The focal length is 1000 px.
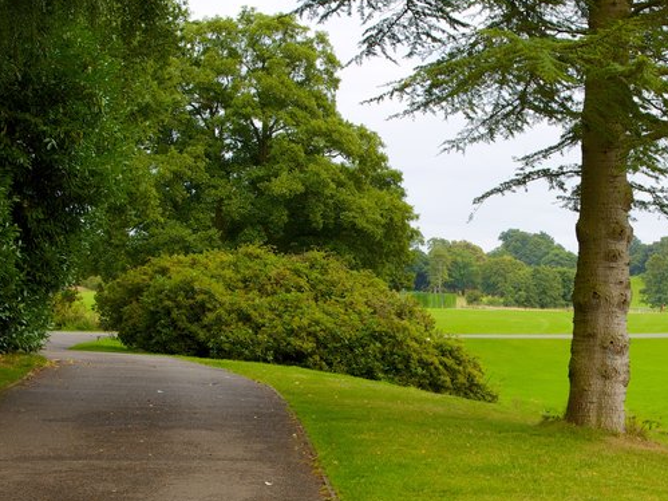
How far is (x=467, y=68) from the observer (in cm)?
910

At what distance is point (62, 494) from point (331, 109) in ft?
107

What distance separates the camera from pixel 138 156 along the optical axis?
32782mm

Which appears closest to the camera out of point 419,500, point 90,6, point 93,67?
point 419,500

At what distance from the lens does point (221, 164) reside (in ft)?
129

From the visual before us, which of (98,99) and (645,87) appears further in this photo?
(98,99)

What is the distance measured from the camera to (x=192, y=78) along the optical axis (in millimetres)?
38478

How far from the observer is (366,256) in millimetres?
38150

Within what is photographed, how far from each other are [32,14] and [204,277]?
13.0 meters

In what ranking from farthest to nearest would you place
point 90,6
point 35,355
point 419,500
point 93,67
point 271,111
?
1. point 271,111
2. point 35,355
3. point 93,67
4. point 90,6
5. point 419,500

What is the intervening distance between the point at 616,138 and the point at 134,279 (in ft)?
68.4

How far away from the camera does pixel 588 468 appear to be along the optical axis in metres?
9.68

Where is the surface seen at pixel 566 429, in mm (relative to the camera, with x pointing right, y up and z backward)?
(2774, -2139, -11766)

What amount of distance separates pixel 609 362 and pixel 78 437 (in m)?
6.00

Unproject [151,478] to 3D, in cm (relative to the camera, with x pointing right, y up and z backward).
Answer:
(-156, -198, -905)

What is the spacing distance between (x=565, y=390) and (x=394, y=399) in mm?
17822

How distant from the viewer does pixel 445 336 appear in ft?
82.7

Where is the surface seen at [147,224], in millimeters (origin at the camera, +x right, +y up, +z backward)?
(-6468, 924, -36592)

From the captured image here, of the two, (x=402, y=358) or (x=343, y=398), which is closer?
(x=343, y=398)

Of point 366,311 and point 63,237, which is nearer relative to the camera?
point 63,237

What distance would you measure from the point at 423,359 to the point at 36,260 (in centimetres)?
925

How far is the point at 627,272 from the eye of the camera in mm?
11847

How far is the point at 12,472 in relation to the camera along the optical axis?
9.26 meters
